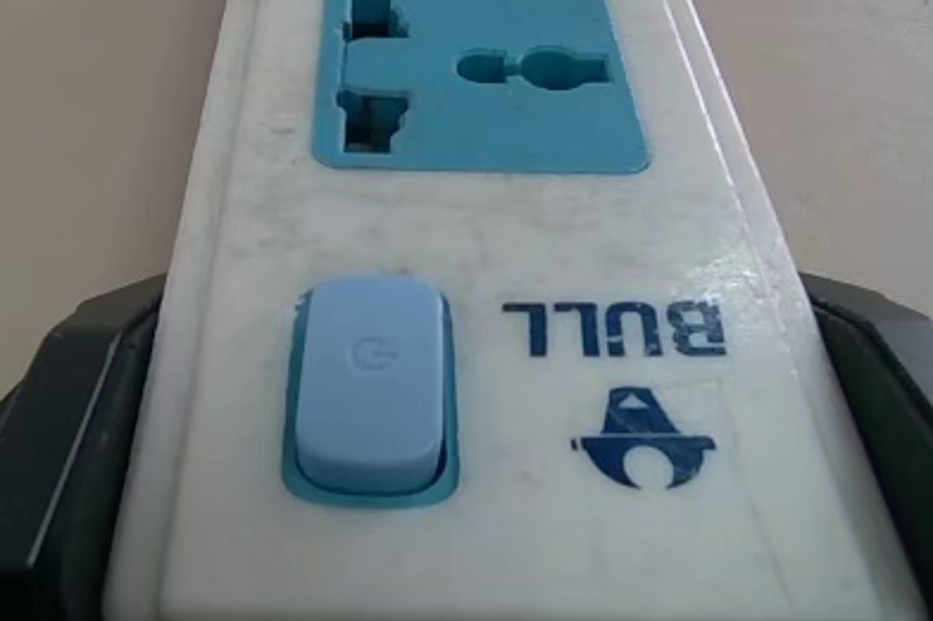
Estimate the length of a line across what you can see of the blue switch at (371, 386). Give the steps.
Physical size ≈ 1.8 cm
Opposite edges: (371, 277), (371, 505)
Apparent size = 505 - 277 = 228 px
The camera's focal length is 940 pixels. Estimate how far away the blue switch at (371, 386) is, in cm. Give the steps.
Distance = focal length × physical size / apparent size = 940 × 1.8 / 228 = 7.4 cm
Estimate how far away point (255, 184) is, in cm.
8.9
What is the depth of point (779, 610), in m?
0.061
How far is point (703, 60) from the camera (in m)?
0.103
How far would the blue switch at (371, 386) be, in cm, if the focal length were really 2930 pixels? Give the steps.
Distance = focal length × physical size / apparent size = 2930 × 1.8 / 228 = 23.1 cm
